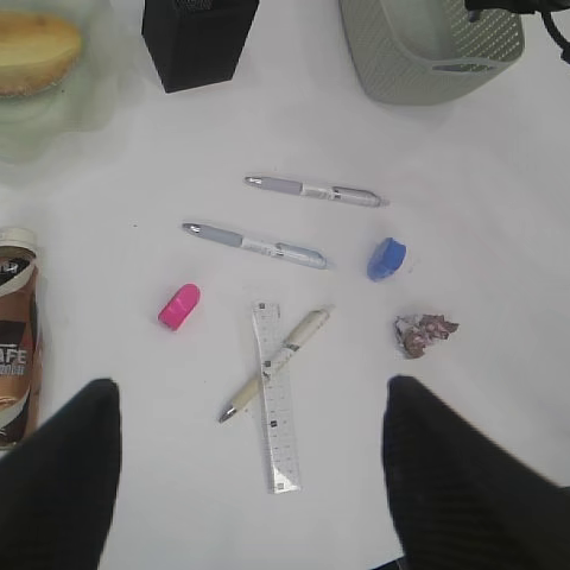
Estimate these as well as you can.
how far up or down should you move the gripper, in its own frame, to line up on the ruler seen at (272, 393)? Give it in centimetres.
down 20.8 centimetres

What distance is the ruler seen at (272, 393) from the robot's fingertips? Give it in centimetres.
38.5 centimetres

